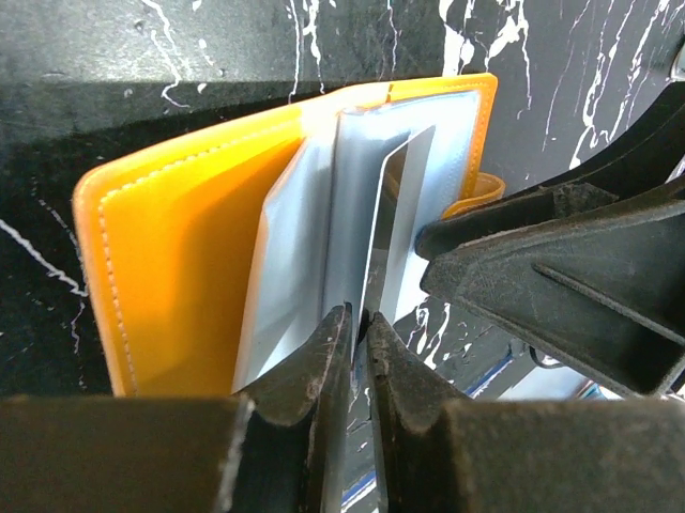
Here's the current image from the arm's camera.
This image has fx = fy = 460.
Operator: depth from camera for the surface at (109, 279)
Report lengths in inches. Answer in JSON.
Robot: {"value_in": 3.5}
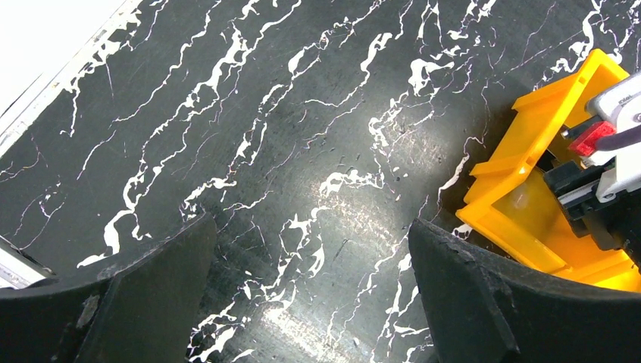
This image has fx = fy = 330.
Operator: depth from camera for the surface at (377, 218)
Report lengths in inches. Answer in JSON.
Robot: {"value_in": 12.7}
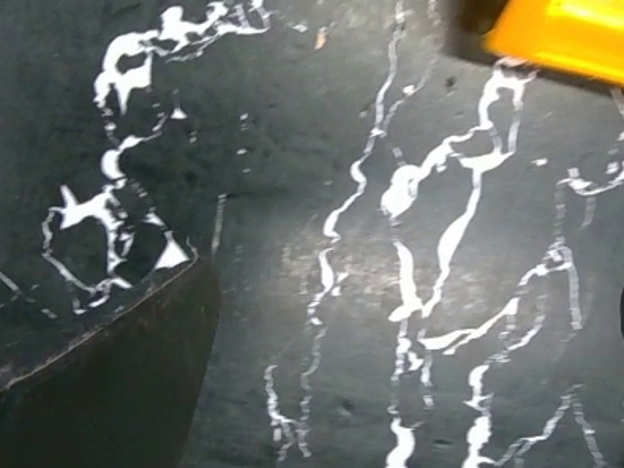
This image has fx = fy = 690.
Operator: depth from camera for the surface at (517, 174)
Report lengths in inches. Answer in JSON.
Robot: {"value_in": 10.3}
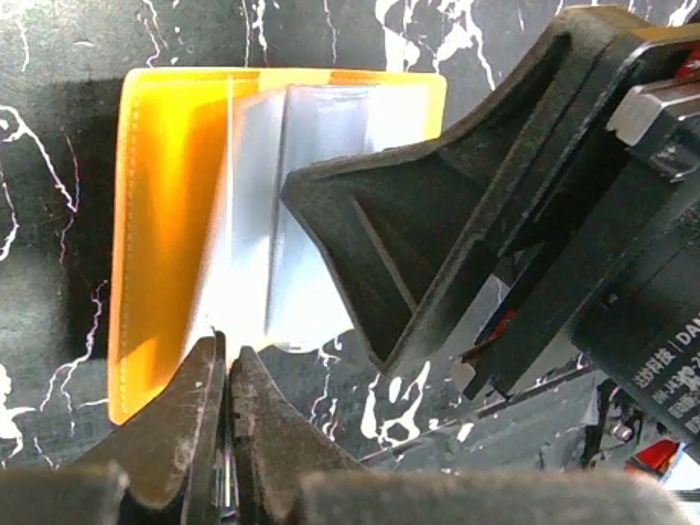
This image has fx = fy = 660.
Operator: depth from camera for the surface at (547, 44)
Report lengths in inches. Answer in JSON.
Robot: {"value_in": 5.3}
